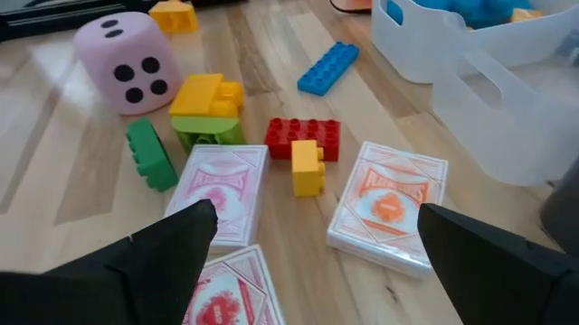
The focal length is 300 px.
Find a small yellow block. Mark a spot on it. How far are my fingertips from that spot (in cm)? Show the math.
Where the fingertips would meet: pixel (318, 213), depth ~ 10.9 cm
Small yellow block: pixel (308, 168), depth ~ 21.4 cm
Ahead = object depth - fingertip depth = 21.4 - 10.9 = 10.5 cm
Right of the fingertips ~ 0.3 cm
Down from the fingertips ~ -1.5 cm
Total distance = sqrt(ahead**2 + right**2 + down**2) = sqrt(10.5**2 + 0.3**2 + (-1.5)**2) = 10.6 cm
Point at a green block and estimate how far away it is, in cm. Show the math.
Location: (156, 168)
Edge pixels: (136, 162), (164, 149)
Apparent span = sqrt((164 - 136)**2 + (162 - 149)**2) = 31 px
Physical span ~ 2.3 cm
Depth = focal length * physical span / apparent span = 300 * 2.3 / 31 = 22.3 cm
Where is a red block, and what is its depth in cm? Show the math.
Location: (286, 130)
Edge pixels: (265, 138), (338, 141)
Apparent span = sqrt((338 - 265)**2 + (141 - 138)**2) = 73 px
Physical span ~ 6.2 cm
Depth = focal length * physical span / apparent span = 300 * 6.2 / 73 = 25.5 cm
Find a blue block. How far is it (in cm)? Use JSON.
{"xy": [317, 81], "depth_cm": 31.4}
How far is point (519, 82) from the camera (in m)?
0.179
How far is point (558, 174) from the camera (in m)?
0.209
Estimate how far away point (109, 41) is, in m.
0.270
